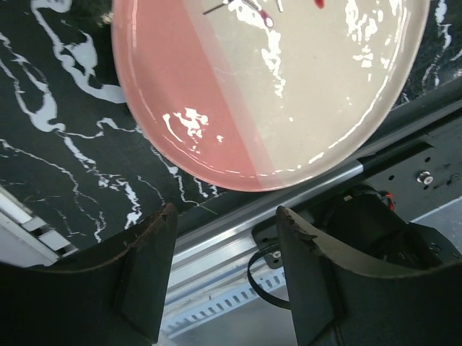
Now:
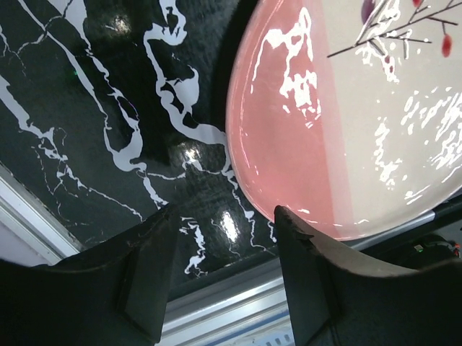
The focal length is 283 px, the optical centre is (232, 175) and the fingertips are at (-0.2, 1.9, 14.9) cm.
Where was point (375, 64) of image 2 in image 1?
[252, 18]
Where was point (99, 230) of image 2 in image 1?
[35, 189]
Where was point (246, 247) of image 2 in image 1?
[179, 202]
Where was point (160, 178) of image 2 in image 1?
[80, 137]
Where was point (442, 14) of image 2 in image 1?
out of view
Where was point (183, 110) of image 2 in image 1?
[86, 72]
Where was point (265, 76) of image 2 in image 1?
[146, 34]
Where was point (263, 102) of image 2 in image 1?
[153, 62]
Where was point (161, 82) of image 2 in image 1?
[58, 47]
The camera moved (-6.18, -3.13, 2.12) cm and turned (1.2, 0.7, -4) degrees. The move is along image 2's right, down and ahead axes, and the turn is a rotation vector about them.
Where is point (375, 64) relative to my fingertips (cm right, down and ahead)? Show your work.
Match in image 1: (252, 18)
Lens distortion: small
Without the rotation = (252, 18) rotated by (-1.2, -0.7, 4) degrees = (259, 27)
Parallax in x = 259 - 375 = -116 px
Pixels from centre = 259 - 232 = 27 px
Depth = (focal length × move right - pixels from centre × move ahead) / parallax = (283 × (-6.18) - 27 × 2.12) / (-116) = (-1748.94 - 57.24) / (-116) = -1806.18 / (-116) = 15.6 cm
Right of the camera = (x - centre x) × depth / focal length = (375 - 232) × 15.6 / 283 = 7.9 cm
Down from the camera = (y - centre y) × depth / focal length = (64 - 175) × 15.6 / 283 = -6.1 cm
From the fingertips = (right, down, depth) - fingertips = (7.9, -6.1, 15.6) - (-0.2, 1.9, 14.9) = (8.1, -8.0, 0.7) cm
Between the fingers? no
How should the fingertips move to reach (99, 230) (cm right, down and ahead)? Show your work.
Match in image 1: (35, 189)
Lens distortion: small
Without the rotation = (35, 189) rotated by (-1.2, -0.7, 4) degrees = (29, 181)
Parallax in x = 29 - 99 = -70 px
Pixels from centre = 29 - 232 = -203 px
Depth = (focal length × move right - pixels from centre × move ahead) / parallax = (283 × (-6.18) - (-203) × 2.12) / (-70) = (-1748.94 - (-430.36)) / (-70) = -1318.58 / (-70) = 18.8 cm
Right of the camera = (x - centre x) × depth / focal length = (99 - 232) × 18.8 / 283 = -8.8 cm
Down from the camera = (y - centre y) × depth / focal length = (230 - 175) × 18.8 / 283 = 3.7 cm
From the fingertips = (right, down, depth) - fingertips = (-8.8, 3.7, 18.8) - (-0.2, 1.9, 14.9) = (-8.6, 1.8, 3.9) cm
Between the fingers? no
